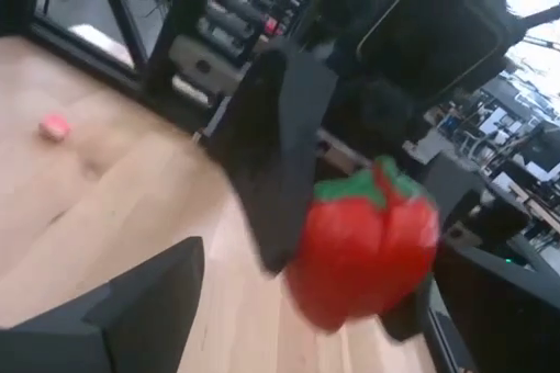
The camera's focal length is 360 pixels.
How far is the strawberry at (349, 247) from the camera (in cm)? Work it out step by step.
Actual size ≈ 4.7 cm
Edges: (285, 275), (437, 211)
Size in pixels = √((437 − 285)² + (275 − 211)²) = 165 px
Distance = focal length × actual size / size in pixels = 360 × 4.7 / 165 = 10.3 cm
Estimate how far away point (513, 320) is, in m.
0.068
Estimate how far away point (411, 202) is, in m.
0.098
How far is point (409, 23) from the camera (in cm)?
15.2
